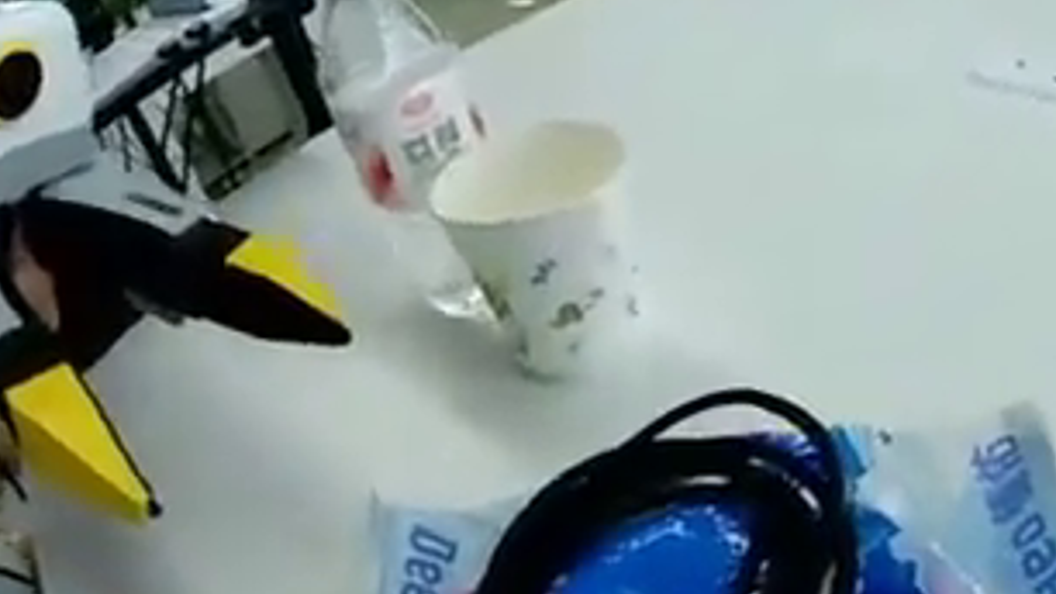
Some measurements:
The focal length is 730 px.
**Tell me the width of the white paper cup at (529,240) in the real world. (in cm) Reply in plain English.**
For the white paper cup at (529,240), the width is 5.5 centimeters.

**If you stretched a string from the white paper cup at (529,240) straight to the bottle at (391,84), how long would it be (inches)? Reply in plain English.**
The distance from the white paper cup at (529,240) to the bottle at (391,84) is 3.6 inches.

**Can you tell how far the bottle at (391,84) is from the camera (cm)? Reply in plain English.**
The z-distance from the camera to the bottle at (391,84) is 25.8 centimeters.

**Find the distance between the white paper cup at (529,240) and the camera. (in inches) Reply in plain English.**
Along the camera's viewing axis, the white paper cup at (529,240) is 9.2 inches out.

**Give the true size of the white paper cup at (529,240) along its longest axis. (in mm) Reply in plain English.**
Measured end to end, the white paper cup at (529,240) is approximately 94 millimeters.

